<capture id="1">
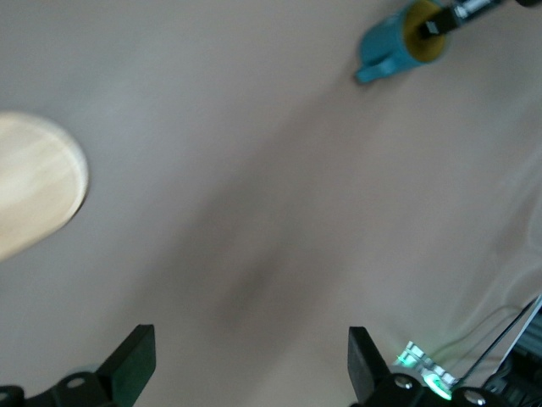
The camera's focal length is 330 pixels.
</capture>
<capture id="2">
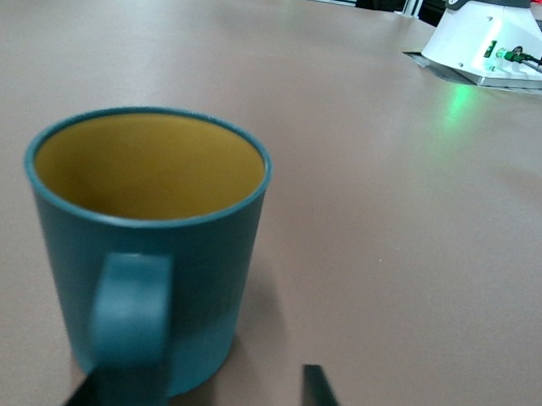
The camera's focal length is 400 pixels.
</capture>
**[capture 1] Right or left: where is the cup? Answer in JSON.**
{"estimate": "right"}

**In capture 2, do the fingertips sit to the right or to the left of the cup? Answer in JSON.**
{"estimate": "right"}

